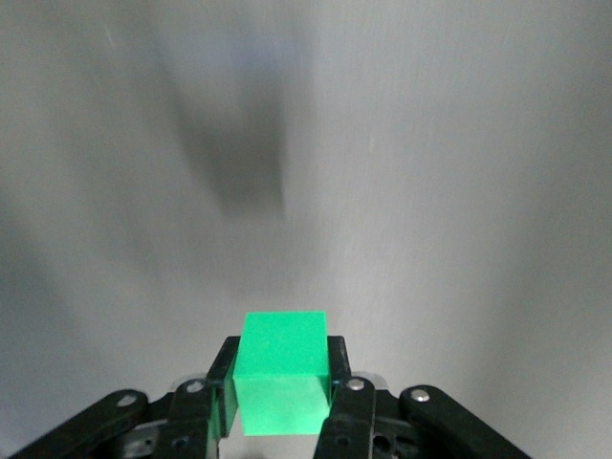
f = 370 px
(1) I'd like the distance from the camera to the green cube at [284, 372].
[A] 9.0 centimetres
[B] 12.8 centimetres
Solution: [B] 12.8 centimetres
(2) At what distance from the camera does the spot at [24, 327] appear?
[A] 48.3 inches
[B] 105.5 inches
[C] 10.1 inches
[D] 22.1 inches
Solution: [C] 10.1 inches
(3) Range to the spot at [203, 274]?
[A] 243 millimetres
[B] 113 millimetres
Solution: [A] 243 millimetres
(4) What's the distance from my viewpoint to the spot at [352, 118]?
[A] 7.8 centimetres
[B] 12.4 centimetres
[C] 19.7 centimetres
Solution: [C] 19.7 centimetres
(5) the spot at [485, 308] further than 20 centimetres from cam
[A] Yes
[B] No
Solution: [A] Yes
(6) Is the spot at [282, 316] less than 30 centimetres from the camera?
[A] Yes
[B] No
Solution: [A] Yes
